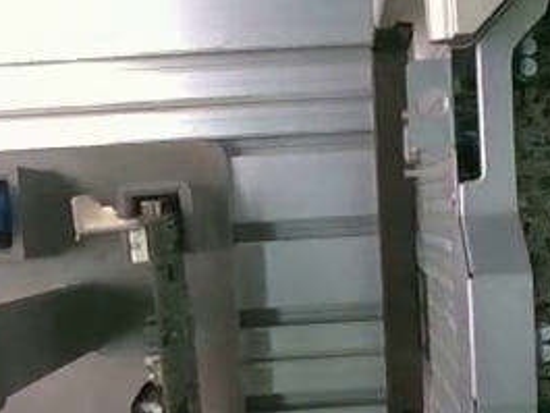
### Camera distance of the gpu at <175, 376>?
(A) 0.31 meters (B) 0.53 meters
A

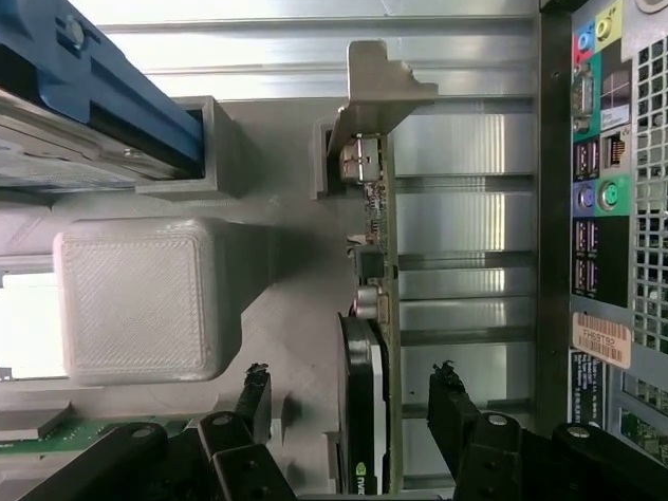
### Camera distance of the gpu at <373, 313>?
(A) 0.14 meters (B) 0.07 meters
A

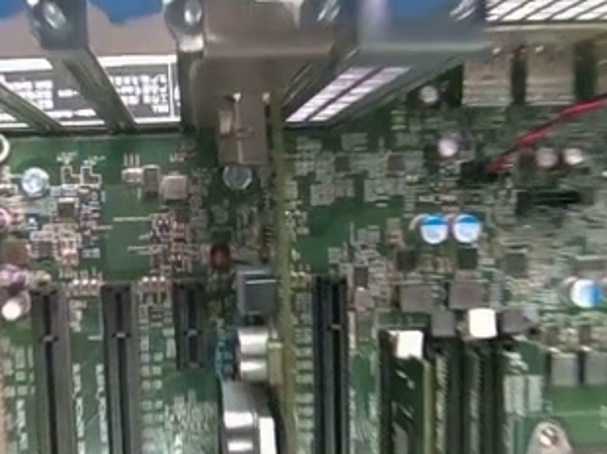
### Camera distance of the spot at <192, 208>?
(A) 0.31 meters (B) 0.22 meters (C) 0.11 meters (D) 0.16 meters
B

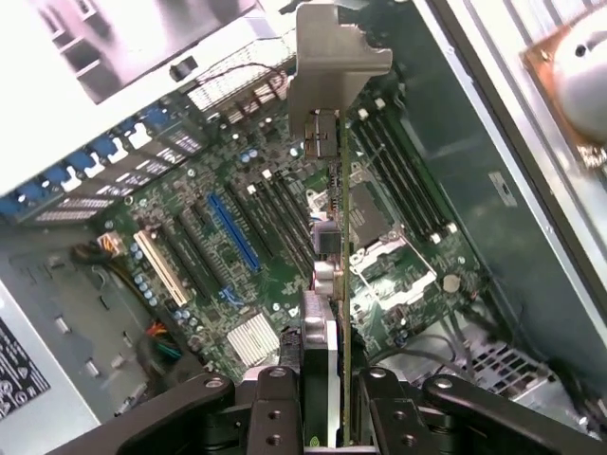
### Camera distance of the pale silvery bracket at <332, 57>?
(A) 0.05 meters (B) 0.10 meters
B

